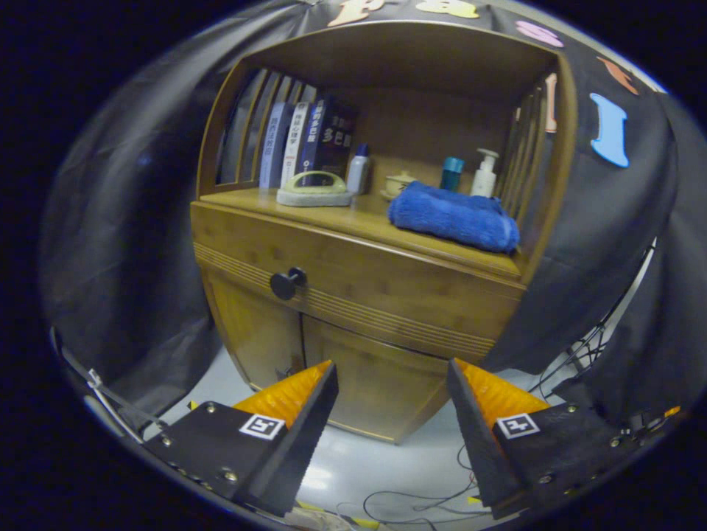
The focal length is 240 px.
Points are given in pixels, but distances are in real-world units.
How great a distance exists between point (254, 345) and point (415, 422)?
41.7 centimetres

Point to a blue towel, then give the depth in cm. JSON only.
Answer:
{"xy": [456, 216], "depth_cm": 26.9}

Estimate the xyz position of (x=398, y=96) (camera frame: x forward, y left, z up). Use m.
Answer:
(0.458, -0.085, 0.491)

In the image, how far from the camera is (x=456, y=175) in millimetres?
429

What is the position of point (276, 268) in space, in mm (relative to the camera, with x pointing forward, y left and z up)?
(332, 110, -3)

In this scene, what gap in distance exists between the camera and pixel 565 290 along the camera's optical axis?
55.3cm

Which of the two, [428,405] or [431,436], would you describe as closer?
[428,405]

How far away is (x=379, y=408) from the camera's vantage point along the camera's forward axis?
43.0 cm

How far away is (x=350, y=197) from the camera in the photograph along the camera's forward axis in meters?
0.398

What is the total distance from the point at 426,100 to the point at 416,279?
0.525 meters

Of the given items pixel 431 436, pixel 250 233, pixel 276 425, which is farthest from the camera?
pixel 431 436

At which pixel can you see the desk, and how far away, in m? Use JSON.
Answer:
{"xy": [363, 221], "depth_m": 0.320}

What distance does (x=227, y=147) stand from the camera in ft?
2.235

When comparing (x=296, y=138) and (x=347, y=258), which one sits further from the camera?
(x=296, y=138)

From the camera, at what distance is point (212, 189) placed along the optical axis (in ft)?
1.312

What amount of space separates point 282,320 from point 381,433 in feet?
1.554

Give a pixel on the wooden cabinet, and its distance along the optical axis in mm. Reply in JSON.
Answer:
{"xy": [363, 295], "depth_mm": 295}

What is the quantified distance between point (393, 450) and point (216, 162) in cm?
97.4

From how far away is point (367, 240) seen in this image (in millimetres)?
274

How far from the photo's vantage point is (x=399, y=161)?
1.768ft
